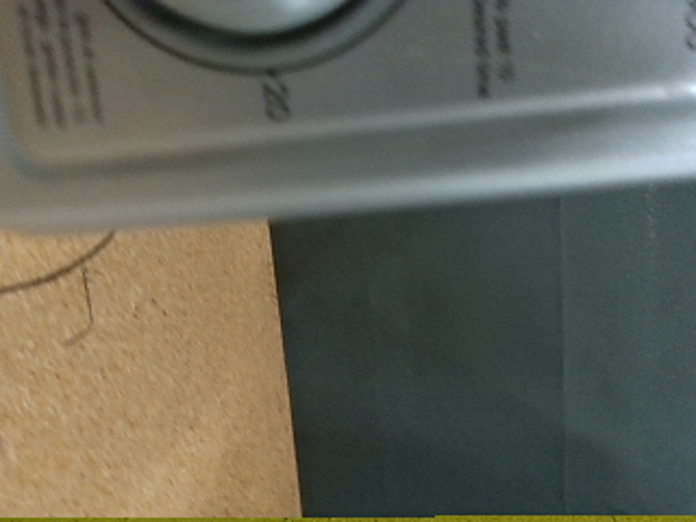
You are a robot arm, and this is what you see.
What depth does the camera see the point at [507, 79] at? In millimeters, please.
75 millimeters.
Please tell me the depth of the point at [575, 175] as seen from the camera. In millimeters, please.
77 millimeters.
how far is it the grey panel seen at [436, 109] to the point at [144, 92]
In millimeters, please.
33 millimeters.
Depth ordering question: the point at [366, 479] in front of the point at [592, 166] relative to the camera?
No.
